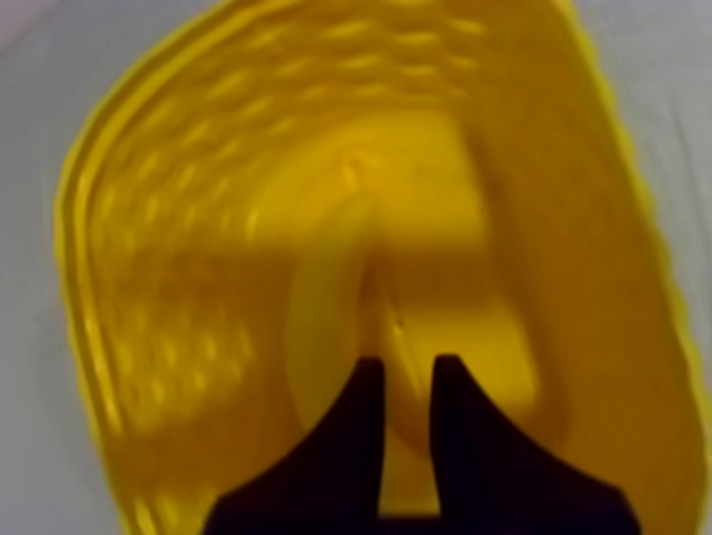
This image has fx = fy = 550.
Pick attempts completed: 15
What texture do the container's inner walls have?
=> They have rows of small raised bumps, like a woven pattern.
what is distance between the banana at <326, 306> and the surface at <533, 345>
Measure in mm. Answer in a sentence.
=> distance from the banana at <326, 306> to the surface at <533, 345> is roughly 100 millimetres
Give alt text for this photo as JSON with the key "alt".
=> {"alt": "Blurry view of a dark gripper over a yellow basket with a curved yellow object inside"}
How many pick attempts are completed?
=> 15 pick attempts are completed.
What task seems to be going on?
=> Picking from or placing into a basket
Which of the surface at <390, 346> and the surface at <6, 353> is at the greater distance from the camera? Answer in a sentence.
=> Of the surface at <390, 346> and the surface at <6, 353>, the more distant from the viewpoint is the surface at <6, 353>.
